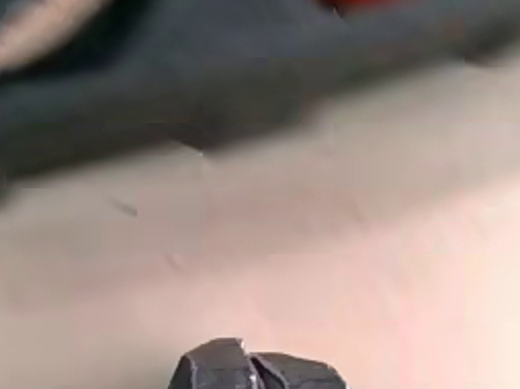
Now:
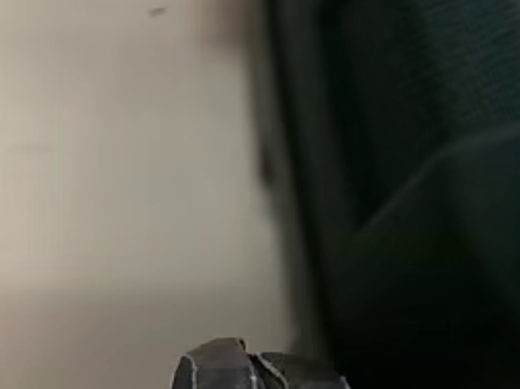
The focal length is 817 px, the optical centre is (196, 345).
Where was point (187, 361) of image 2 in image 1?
on the gripper
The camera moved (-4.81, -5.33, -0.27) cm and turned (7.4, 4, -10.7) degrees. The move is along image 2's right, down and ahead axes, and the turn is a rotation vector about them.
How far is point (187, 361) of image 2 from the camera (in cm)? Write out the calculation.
Same point in image 1: it moves with the camera, so can't triangulate
Estimated depth ~ 8.4 cm
